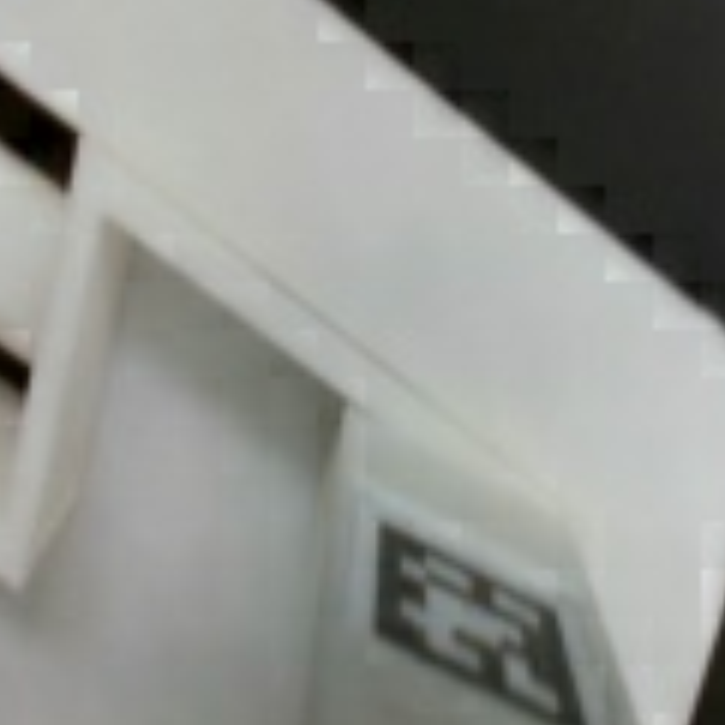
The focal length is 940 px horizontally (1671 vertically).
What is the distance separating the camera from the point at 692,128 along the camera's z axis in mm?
148

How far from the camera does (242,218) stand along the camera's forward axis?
4.78 inches

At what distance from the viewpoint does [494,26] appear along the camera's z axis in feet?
0.482

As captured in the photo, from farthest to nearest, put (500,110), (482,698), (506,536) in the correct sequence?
(500,110)
(506,536)
(482,698)

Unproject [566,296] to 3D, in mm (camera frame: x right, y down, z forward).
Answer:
(26, -5, 122)

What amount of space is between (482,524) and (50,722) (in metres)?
0.084

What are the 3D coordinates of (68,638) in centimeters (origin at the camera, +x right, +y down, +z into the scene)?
(-4.8, 2.5, 15.7)

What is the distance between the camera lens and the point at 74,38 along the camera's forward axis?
0.119 metres

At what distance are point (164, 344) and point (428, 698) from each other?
0.086 metres

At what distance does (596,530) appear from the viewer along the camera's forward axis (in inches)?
4.92

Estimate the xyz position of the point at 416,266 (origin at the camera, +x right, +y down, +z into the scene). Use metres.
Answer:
(0.007, -0.007, 0.122)

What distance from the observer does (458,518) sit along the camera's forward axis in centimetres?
10.8

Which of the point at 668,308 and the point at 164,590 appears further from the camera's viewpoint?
the point at 164,590

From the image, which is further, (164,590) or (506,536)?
(164,590)

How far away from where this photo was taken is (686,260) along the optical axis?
0.150 m

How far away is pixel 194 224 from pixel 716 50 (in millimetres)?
82

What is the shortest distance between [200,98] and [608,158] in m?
0.066

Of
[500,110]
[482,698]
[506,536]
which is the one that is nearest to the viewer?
[482,698]

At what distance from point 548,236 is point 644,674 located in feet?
0.121

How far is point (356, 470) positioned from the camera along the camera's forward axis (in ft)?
0.356

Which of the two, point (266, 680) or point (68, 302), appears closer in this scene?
point (68, 302)

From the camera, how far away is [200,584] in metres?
0.156
